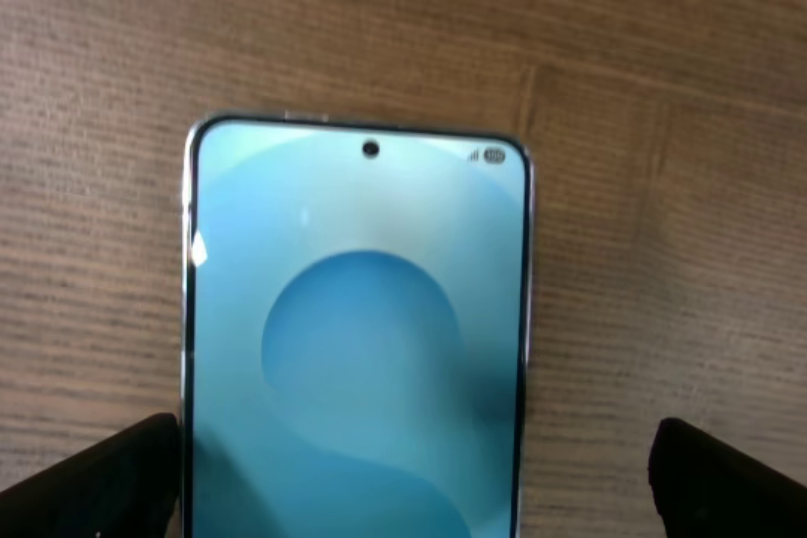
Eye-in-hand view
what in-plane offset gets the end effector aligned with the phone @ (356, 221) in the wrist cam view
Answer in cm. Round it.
left: 1 and up: 4
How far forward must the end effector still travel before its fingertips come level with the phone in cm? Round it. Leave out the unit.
2
